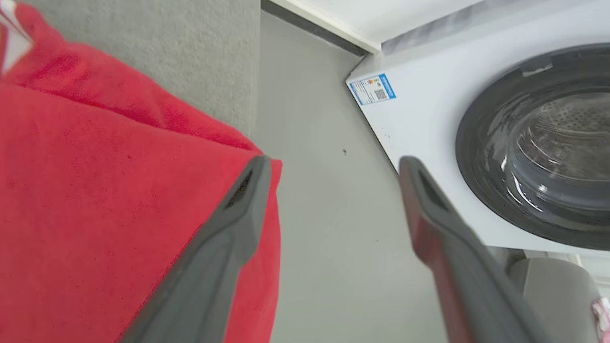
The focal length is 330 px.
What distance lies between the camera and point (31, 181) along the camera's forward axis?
0.157m

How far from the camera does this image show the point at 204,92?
9.57 inches

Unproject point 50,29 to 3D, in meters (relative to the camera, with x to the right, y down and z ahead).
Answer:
(-0.126, -0.070, 0.160)

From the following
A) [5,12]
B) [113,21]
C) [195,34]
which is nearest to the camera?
[5,12]

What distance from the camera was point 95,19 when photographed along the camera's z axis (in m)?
0.176

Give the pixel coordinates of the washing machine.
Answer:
(570, 10)

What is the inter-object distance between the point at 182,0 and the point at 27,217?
0.161 meters

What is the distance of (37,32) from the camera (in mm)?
157

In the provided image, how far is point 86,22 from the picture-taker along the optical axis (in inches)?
6.78

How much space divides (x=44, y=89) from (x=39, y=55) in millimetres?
16

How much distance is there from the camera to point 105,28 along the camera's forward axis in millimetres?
181

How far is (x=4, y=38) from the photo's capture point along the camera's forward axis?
149mm

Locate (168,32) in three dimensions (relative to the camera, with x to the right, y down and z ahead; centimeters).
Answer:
(-9.1, -9.3, 21.6)

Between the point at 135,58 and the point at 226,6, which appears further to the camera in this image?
the point at 226,6

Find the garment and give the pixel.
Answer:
(38, 210)

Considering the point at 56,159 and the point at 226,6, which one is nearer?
the point at 56,159

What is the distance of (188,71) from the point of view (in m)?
0.232

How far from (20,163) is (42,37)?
0.062 m

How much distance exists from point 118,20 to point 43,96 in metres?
0.061
